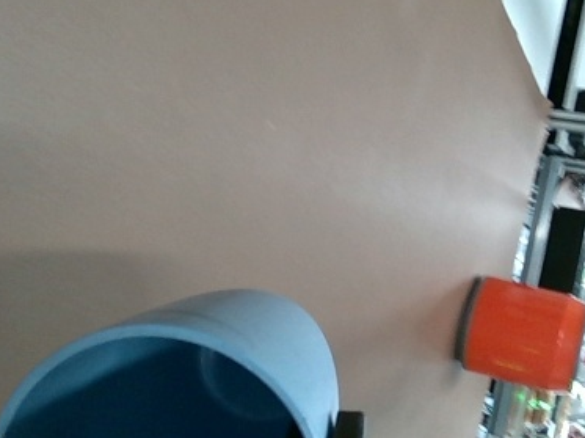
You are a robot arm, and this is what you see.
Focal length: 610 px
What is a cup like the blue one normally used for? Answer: Holding drinks
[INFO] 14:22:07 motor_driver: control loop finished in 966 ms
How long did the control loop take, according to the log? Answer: 966 ms
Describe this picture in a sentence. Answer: A pale blue cup and an orange-red, cup-like object are on a plain tan surface, with metal framing and clutter at the right edge.
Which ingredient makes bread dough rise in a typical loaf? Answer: Yeast
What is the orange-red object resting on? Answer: It is resting on the tan surface.
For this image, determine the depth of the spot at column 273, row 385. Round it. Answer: Maybe 5 inches.
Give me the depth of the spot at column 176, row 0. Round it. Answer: It's about 12 inches away.
